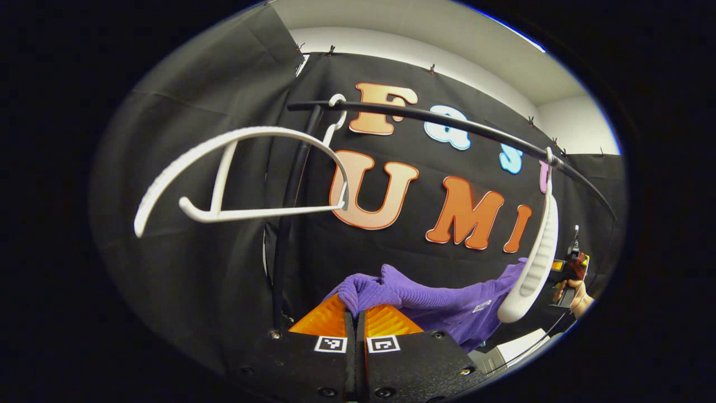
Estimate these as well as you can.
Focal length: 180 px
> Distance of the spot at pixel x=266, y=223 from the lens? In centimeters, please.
approx. 63.5cm
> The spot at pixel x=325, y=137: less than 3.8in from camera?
no
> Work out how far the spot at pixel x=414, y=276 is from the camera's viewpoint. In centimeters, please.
approx. 69.6cm
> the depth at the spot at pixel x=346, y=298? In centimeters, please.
approx. 10.3cm
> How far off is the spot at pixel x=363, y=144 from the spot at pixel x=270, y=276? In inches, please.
approx. 29.3in
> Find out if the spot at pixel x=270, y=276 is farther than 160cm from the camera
no
